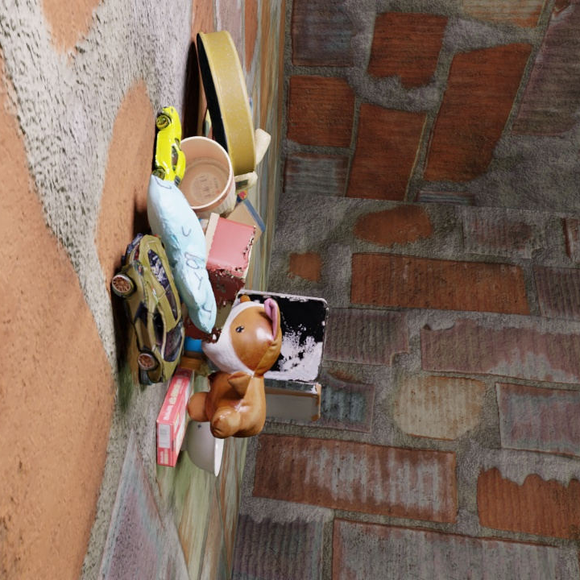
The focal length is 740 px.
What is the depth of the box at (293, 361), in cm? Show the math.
Opposite edges: (284, 293), (284, 421)
Actual size ≈ 20.0 cm
Apparent size = 421 − 293 = 128 px
Distance from the camera = focal length × actual size / apparent size = 740 × 20.0 / 128 = 115.6 cm
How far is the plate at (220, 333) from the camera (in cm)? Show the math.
Opposite edges: (222, 280), (224, 370)
Actual size ≈ 16.2 cm
Apparent size = √((224 − 222)² + (370 − 280)²) = 90 px
Distance from the camera = focal length × actual size / apparent size = 740 × 16.2 / 90 = 133.2 cm
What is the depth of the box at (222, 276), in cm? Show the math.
Opposite edges: (231, 219), (205, 339)
Actual size ≈ 15.1 cm
Apparent size = √((231 − 205)² + (339 − 219)²) = 123 px
Distance from the camera = focal length × actual size / apparent size = 740 × 15.1 / 123 = 90.8 cm
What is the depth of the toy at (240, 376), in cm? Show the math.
Opposite edges: (247, 295), (216, 437)
Actual size ≈ 20.2 cm
Apparent size = √((247 − 216)² + (437 − 295)²) = 145 px
Distance from the camera = focal length × actual size / apparent size = 740 × 20.2 / 145 = 103.1 cm
